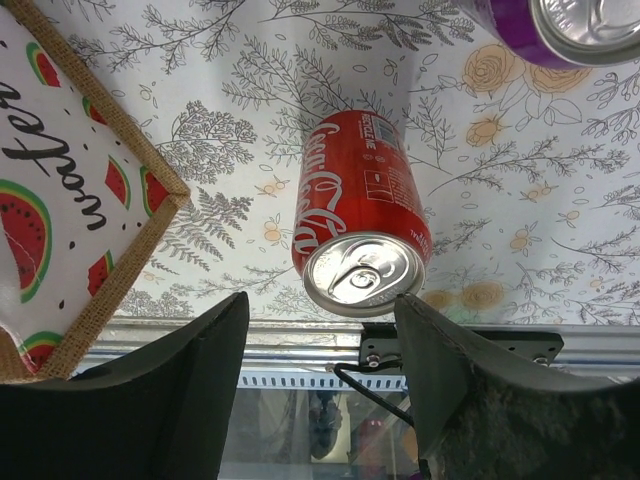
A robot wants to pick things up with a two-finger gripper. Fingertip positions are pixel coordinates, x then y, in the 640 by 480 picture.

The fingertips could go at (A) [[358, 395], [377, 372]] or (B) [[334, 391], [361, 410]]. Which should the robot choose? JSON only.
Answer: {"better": "A", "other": "misses"}

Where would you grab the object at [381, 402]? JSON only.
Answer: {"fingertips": [[360, 397], [369, 365]]}

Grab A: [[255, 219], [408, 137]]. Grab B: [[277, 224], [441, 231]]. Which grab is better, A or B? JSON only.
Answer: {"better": "B", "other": "slips"}

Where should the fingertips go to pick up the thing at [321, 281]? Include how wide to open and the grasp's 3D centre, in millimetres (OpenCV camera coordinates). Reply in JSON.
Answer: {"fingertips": [[272, 235], [449, 222]], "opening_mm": 86, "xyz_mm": [17, -8, 190]}

